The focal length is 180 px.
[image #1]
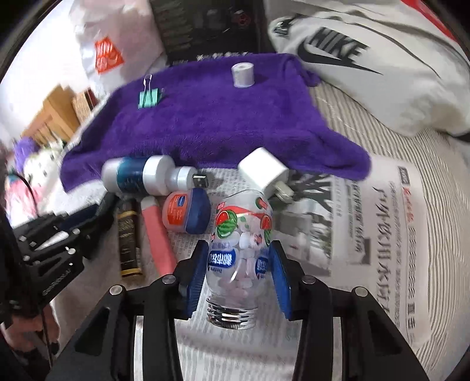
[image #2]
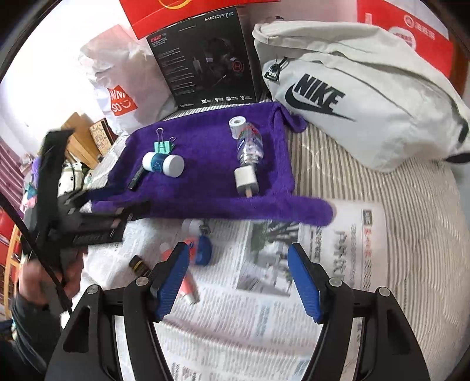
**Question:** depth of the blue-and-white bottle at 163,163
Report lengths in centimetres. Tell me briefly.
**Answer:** Depth: 26.5 centimetres.

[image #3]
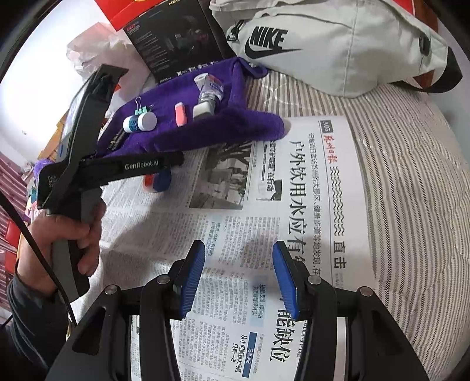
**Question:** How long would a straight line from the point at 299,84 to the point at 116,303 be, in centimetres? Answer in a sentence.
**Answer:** I get 33.6 centimetres.

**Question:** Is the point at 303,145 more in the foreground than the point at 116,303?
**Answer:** no

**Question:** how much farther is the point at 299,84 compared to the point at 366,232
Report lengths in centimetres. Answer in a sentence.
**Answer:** I'd say 11.8 centimetres.

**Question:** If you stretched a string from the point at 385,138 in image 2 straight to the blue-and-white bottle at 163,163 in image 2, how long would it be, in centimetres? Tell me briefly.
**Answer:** ~32.3 centimetres

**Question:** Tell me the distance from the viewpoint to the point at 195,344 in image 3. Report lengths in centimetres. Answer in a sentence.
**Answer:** It's roughly 11.9 centimetres from the lens.

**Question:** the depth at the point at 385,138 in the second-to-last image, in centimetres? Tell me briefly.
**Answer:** 16.2 centimetres.

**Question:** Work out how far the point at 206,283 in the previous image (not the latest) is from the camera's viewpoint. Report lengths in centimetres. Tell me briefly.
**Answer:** 19.3 centimetres from the camera.

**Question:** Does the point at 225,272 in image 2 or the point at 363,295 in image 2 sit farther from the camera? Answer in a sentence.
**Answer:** The point at 225,272 in image 2 is more distant.

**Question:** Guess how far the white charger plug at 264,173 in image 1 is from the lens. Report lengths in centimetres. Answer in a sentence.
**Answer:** The depth is 12.8 centimetres.

